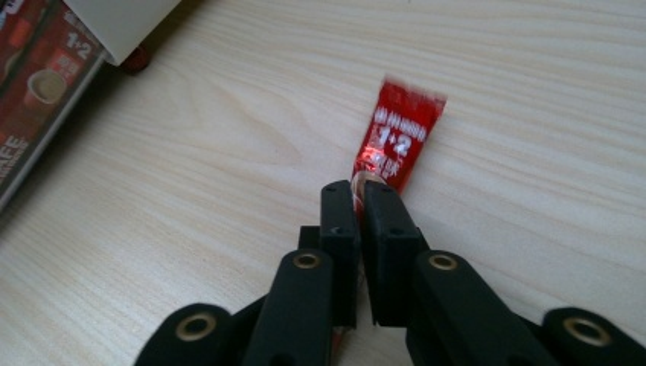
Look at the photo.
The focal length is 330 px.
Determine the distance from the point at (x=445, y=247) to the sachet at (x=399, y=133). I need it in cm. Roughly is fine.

approx. 5 centimetres

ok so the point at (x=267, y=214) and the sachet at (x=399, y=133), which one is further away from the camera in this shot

the point at (x=267, y=214)

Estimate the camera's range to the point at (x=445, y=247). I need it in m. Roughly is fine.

approx. 0.12 metres

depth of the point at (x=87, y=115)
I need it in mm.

approx. 175 millimetres

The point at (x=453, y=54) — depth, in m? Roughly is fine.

approx. 0.16 metres

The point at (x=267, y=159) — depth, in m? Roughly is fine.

approx. 0.15 metres

